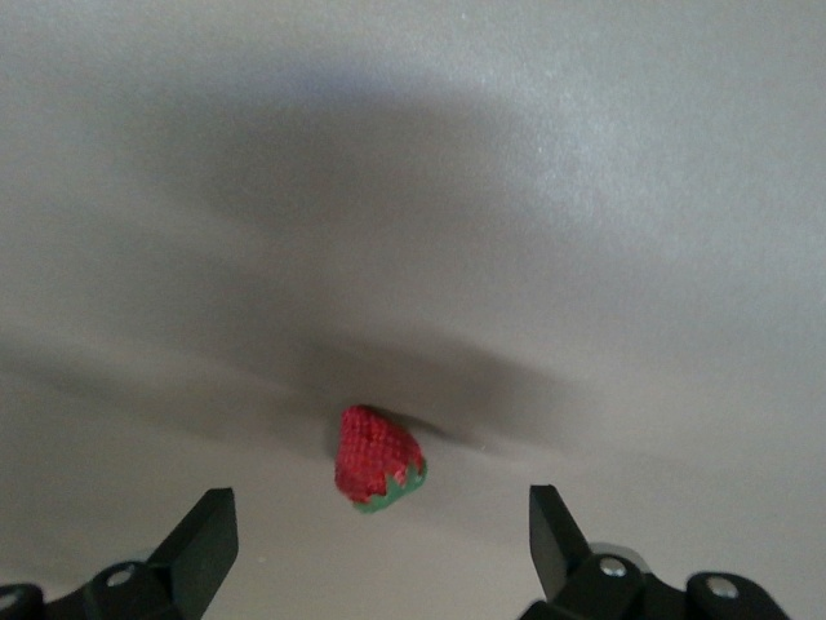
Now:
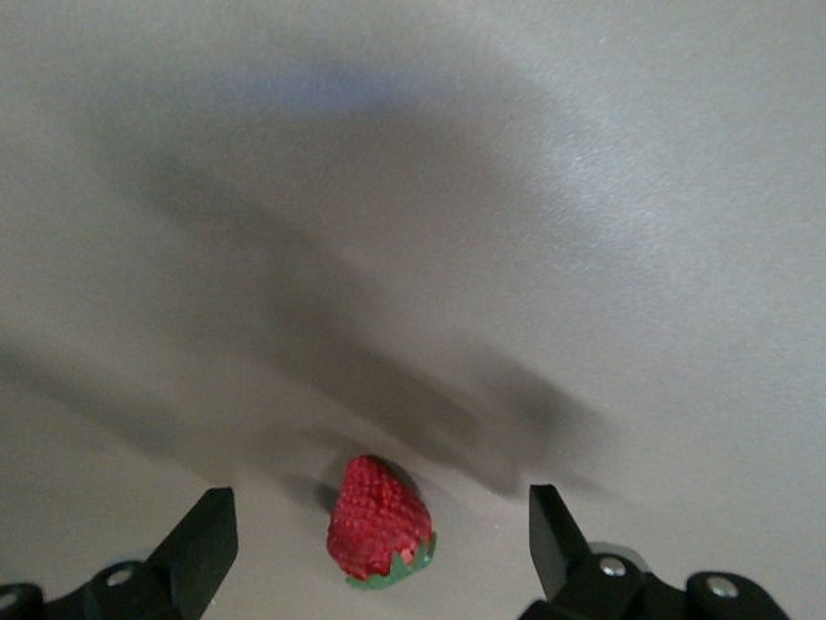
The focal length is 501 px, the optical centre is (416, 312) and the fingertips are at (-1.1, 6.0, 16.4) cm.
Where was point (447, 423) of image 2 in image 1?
[427, 382]
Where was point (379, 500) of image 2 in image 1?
[369, 436]
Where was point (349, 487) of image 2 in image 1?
[344, 432]
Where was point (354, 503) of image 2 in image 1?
[349, 442]
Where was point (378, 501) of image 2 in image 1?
[368, 437]
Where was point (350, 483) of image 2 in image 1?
[345, 429]
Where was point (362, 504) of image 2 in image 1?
[355, 442]
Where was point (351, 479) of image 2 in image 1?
[345, 425]
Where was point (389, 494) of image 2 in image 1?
[377, 430]
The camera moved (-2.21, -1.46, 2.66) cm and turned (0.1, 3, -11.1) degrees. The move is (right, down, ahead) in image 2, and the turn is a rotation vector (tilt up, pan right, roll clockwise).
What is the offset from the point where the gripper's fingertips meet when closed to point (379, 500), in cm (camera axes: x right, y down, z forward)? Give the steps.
In image 1: (369, 436)
Lens distortion: small
Corrected for the turn = (369, 436) rotated by (-0.1, -3, 11.1) degrees = (319, 424)
Disparity in y = 424 - 500 = -76 px
Pixels from centre = 424 - 312 = 112 px
Depth = (focal length * move down - pixels from centre * move ahead) / disparity = (501 * (-1.46) - 112 * 2.66) / (-76) = (-731.46 - 297.92) / (-76) = -1029.38 / (-76) = 13.5 cm
Right of the camera = (x - centre x) * depth / focal length = (379 - 416) * 13.5 / 501 = -1.0 cm
Down from the camera = (y - centre y) * depth / focal length = (500 - 312) * 13.5 / 501 = 5.1 cm
Offset = (right, down, depth) - fingertips = (-1.0, 5.1, 13.5) - (-1.1, 6.0, 16.4) = (0.1, -0.9, -2.9) cm
Between the fingers? maybe
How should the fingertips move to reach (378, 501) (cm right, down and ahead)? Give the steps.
In image 1: (368, 437)
Lens distortion: small
Corrected for the turn = (368, 437) rotated by (-0.1, -3, 11.1) degrees = (318, 425)
Disparity in y = 425 - 501 = -76 px
Pixels from centre = 425 - 312 = 113 px
Depth = (focal length * move down - pixels from centre * move ahead) / disparity = (501 * (-1.46) - 113 * 2.66) / (-76) = (-731.46 - 300.58) / (-76) = -1032.04 / (-76) = 13.6 cm
Right of the camera = (x - centre x) * depth / focal length = (378 - 416) * 13.6 / 501 = -1.0 cm
Down from the camera = (y - centre y) * depth / focal length = (501 - 312) * 13.6 / 501 = 5.1 cm
Offset = (right, down, depth) - fingertips = (-1.0, 5.1, 13.6) - (-1.1, 6.0, 16.4) = (0.1, -0.9, -2.8) cm
Between the fingers? maybe
